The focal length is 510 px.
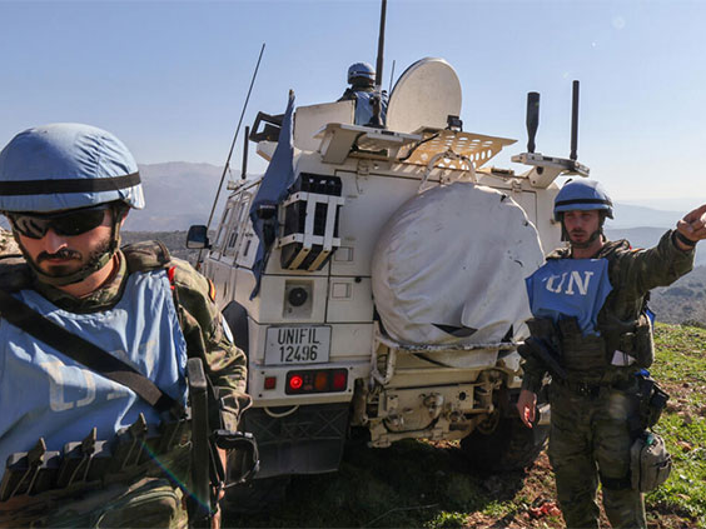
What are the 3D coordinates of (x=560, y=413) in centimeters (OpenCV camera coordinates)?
(122, 87, 293)

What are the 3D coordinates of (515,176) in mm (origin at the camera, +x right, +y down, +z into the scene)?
(1303, -703, 4031)

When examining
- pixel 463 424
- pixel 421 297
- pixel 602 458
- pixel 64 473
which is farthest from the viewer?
pixel 463 424

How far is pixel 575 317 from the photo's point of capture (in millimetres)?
2847

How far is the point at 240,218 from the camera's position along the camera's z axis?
15.0 ft

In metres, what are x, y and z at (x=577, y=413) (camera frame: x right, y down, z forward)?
(1.27, 0.84, 2.82)

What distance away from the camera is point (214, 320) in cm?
194

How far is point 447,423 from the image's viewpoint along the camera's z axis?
3.78 metres

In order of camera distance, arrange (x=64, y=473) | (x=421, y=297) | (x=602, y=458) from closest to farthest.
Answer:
(x=64, y=473), (x=602, y=458), (x=421, y=297)

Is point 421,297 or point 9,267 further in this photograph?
point 421,297

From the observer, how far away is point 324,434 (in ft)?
11.6

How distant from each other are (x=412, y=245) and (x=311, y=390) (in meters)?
1.16

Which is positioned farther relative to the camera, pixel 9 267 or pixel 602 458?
pixel 602 458

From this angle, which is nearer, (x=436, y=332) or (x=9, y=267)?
(x=9, y=267)

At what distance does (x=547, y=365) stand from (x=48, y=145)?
8.57ft

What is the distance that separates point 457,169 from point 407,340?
1.42 metres

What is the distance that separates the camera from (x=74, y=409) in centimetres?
147

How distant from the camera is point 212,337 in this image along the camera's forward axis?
193 cm

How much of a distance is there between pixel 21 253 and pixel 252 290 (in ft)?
6.09

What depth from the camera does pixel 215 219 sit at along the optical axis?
6469 millimetres

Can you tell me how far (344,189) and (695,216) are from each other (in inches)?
79.9

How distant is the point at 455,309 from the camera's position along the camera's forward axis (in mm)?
3238

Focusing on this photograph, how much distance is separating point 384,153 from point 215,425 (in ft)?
7.46
